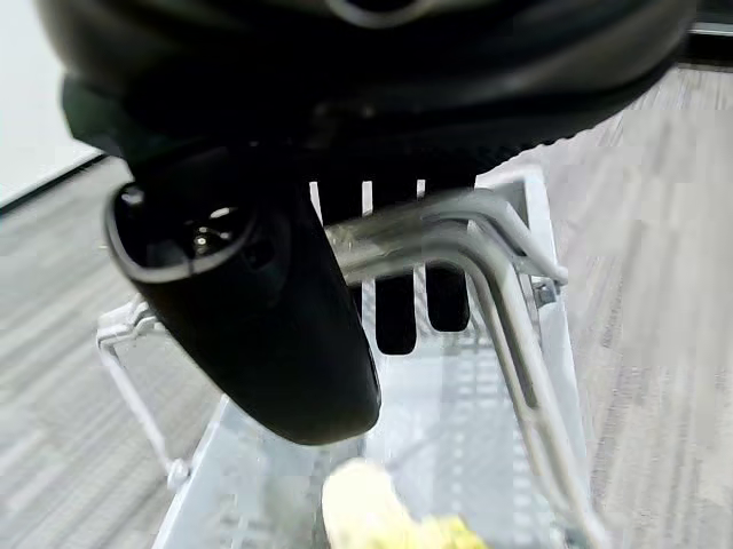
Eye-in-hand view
<question>Please tell me whether point 348,420 or point 646,227 is farther from the camera.</question>
<answer>point 646,227</answer>
<question>Estimate the camera's range to point 331,391. Use mm. Number only.</question>
<answer>76</answer>
<question>What is the depth value of point 384,252, in mm? Number only.</question>
<answer>88</answer>
<question>Report the depth value at point 357,423. Use mm. Number only.</question>
<answer>86</answer>
<question>Please tell me the depth of point 328,285 as seen from the camera. Use mm. Number only.</question>
<answer>67</answer>
